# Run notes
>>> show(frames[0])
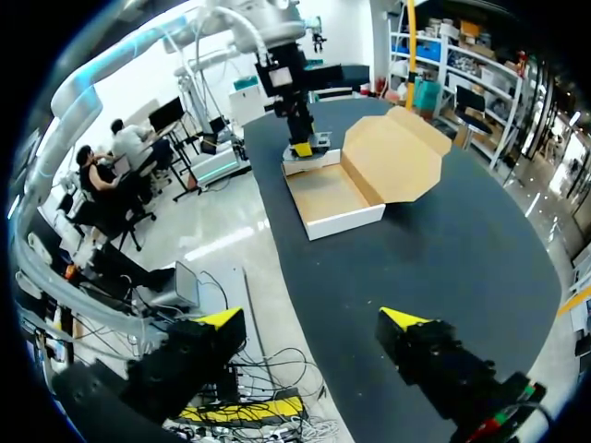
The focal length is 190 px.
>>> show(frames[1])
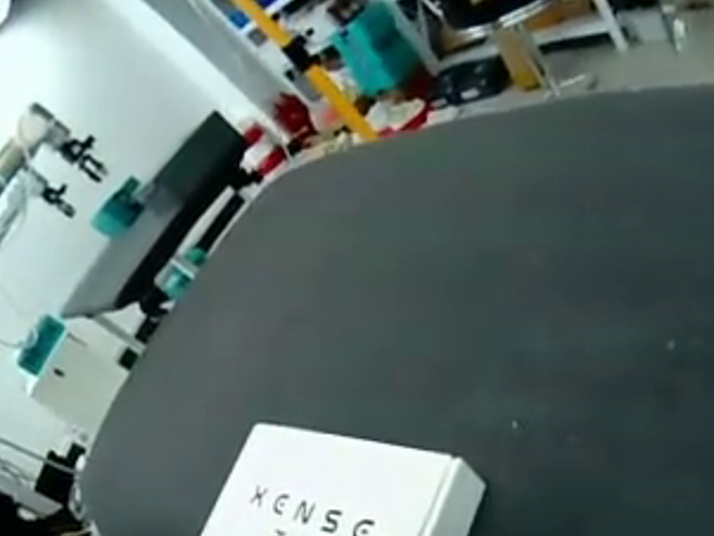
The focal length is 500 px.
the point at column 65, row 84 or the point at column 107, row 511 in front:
the point at column 107, row 511
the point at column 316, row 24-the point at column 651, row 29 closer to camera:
the point at column 651, row 29
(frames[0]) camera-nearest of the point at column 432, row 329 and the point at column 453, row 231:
the point at column 432, row 329
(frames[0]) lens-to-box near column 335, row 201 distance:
38.1cm
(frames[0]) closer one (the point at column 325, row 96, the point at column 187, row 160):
the point at column 187, row 160
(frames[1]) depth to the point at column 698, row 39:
185.4cm
